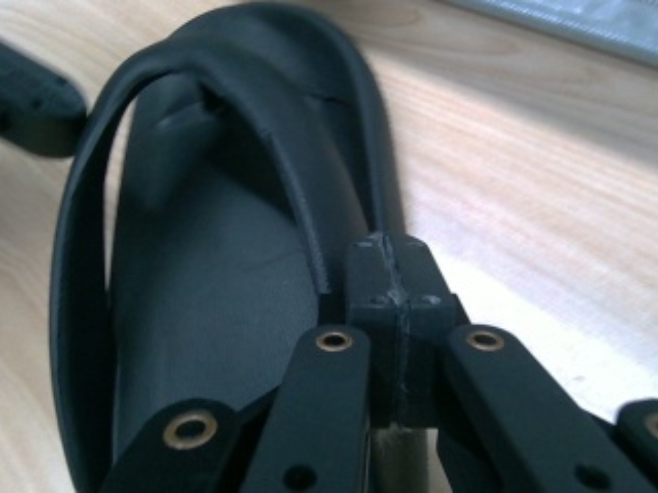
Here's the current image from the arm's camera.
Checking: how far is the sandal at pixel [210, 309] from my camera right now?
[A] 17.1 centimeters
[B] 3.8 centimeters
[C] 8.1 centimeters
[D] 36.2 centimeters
A
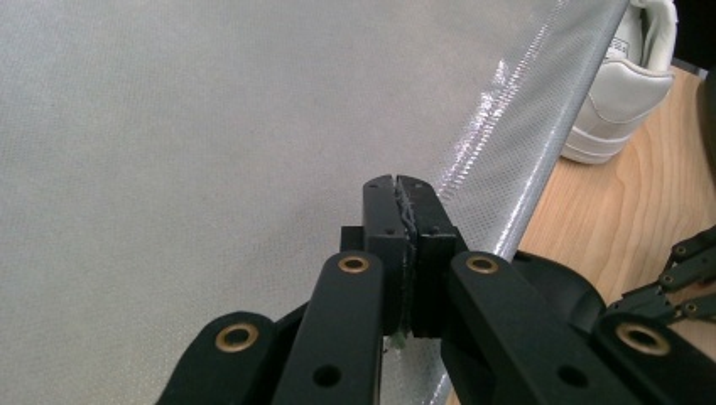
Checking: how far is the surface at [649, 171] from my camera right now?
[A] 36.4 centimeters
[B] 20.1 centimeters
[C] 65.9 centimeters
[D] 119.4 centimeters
A
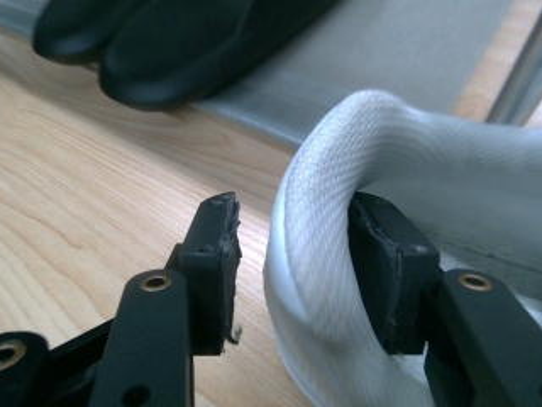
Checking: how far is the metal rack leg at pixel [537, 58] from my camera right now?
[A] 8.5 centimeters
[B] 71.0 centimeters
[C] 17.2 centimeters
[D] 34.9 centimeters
C
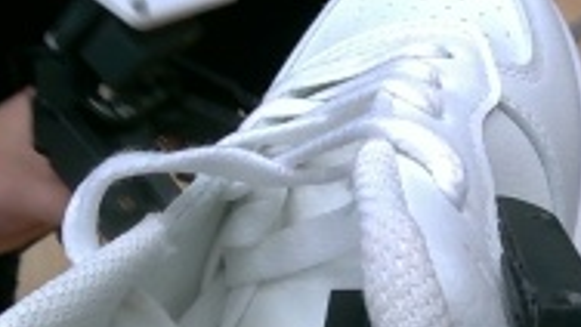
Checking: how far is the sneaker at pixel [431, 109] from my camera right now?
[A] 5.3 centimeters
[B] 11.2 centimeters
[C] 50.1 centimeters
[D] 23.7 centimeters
B
